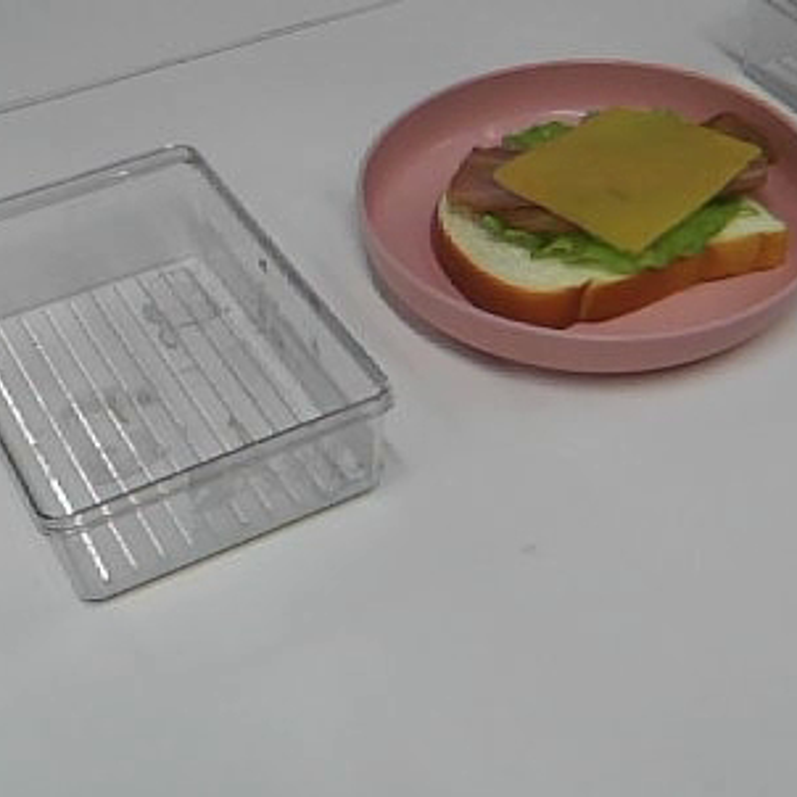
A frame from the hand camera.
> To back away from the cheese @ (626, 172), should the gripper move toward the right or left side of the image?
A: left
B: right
A
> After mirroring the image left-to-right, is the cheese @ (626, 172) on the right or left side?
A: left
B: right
A
